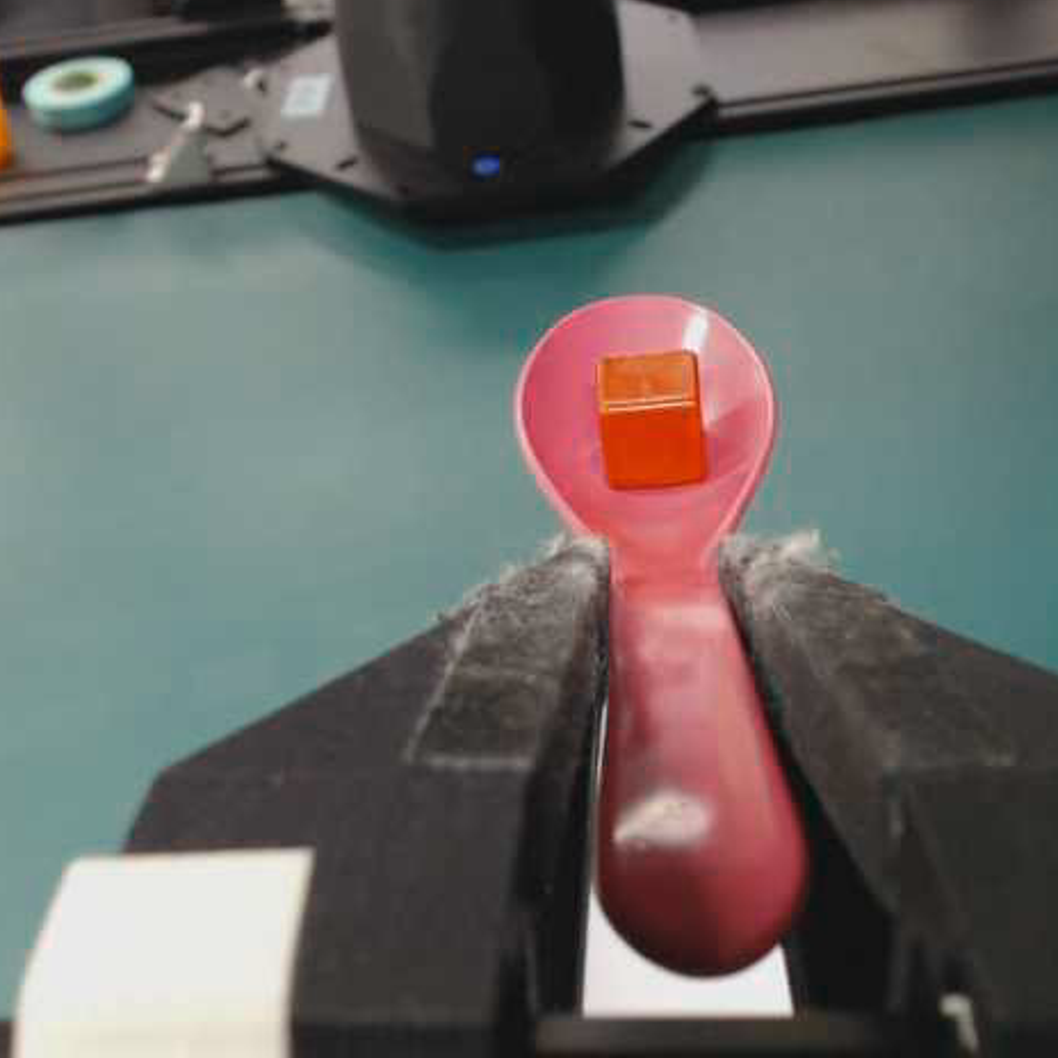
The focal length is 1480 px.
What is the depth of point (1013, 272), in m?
0.572
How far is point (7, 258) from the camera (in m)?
0.631
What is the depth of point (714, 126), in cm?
66.5
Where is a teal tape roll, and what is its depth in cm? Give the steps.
Location: (83, 92)
Opposite edges: (23, 95), (133, 95)
Span in the image = 133 - 23 = 110 px
True span ≈ 5.2 cm
Distance = focal length × true span / span in the image = 1480 × 5.2 / 110 = 70.0 cm
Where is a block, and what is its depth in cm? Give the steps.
Location: (653, 413)
Opposite edges: (600, 425), (702, 416)
Span in the image = √((702 - 600)² + (425 - 416)²) = 102 px
True span ≈ 1.3 cm
Distance = focal length × true span / span in the image = 1480 × 1.3 / 102 = 18.9 cm
